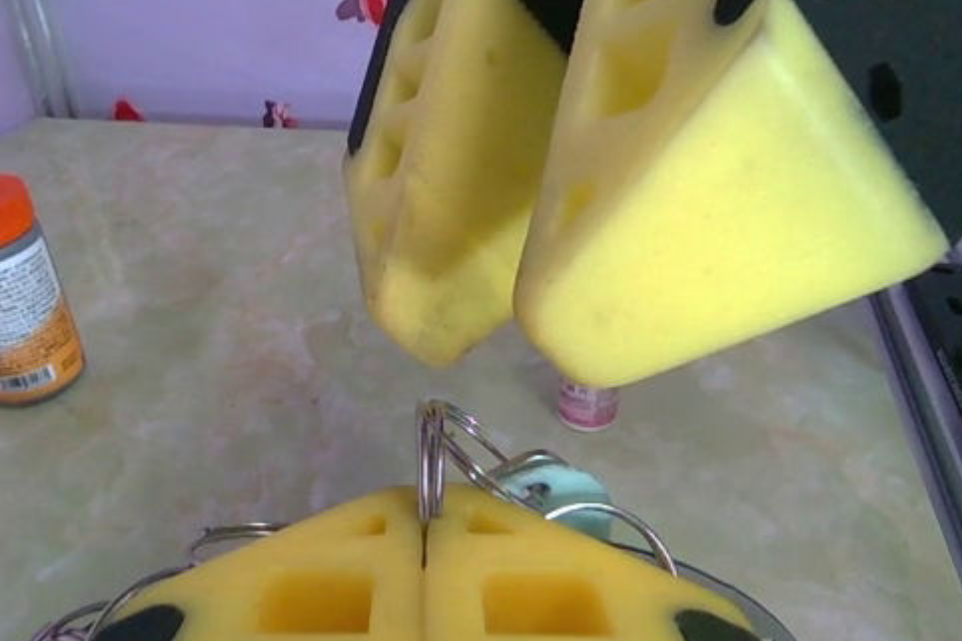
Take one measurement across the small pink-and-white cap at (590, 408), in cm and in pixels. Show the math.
Actual span ≈ 2.7 cm
Endpoints: (557, 402), (616, 413)
Apparent span = √((616 - 557)² + (413 - 402)²) = 60 px
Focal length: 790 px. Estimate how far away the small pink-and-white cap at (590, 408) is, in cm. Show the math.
Depth = focal length · actual span / apparent span = 790 · 2.7 / 60 = 35.5 cm
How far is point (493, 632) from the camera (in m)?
0.064
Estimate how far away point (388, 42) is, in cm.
13.4
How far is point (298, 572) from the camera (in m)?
0.071
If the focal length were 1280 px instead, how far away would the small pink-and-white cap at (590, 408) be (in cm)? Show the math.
Depth = focal length · actual span / apparent span = 1280 · 2.7 / 60 = 57.6 cm
